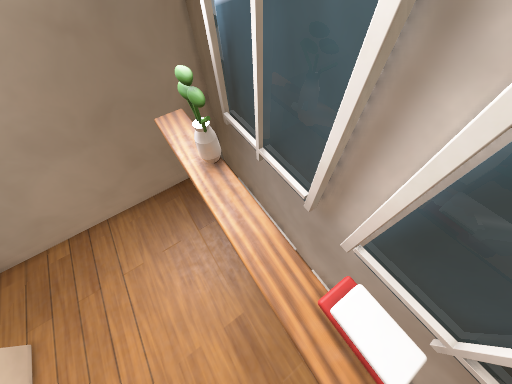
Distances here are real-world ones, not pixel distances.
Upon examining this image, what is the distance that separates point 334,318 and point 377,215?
1.086 ft

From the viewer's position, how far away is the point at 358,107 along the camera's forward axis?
1.665ft

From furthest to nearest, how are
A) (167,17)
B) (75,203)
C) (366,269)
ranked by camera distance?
(75,203), (167,17), (366,269)

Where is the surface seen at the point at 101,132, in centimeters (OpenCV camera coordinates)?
(-112.3, -43.2, 141.5)

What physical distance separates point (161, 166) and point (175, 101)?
658 millimetres

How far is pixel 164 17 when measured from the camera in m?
1.18

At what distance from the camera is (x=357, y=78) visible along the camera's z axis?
1.499 feet

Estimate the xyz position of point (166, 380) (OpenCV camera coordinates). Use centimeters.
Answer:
(-60.4, 127.2, 131.4)

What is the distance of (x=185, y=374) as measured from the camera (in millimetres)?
1327

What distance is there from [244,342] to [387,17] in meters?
1.79

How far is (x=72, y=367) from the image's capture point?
136.4cm

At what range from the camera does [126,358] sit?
1382 mm

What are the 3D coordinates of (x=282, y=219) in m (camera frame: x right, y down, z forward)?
(0.226, 0.235, 1.663)

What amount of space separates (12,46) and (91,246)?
1556 millimetres

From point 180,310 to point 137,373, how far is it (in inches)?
16.93

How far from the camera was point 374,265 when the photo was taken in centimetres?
75.3

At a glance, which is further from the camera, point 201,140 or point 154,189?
point 154,189

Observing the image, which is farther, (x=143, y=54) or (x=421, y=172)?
(x=143, y=54)

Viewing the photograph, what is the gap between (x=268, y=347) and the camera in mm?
1392

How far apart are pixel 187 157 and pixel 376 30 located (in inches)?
32.62

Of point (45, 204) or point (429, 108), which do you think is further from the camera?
point (45, 204)

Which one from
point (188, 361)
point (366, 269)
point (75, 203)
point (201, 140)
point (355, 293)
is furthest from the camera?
point (75, 203)

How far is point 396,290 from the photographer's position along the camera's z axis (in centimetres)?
70.5
